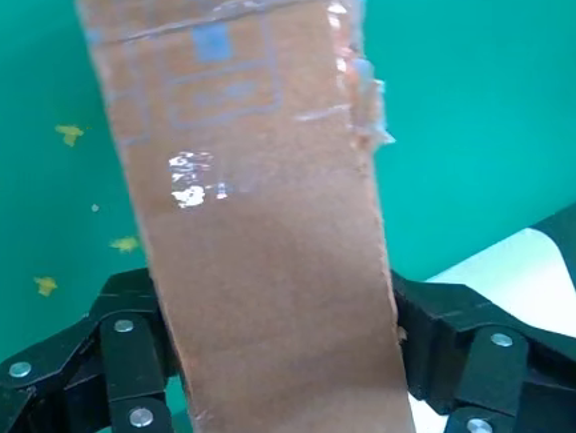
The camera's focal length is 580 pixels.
[request] How far from the camera would you say the point at (13, 285) is?
[reply] 0.381 m
[request] How far from the camera would you say the point at (64, 45) is?
[reply] 0.341 m
[request] How far from the camera would you say the point at (33, 215) is?
[reply] 0.368 m
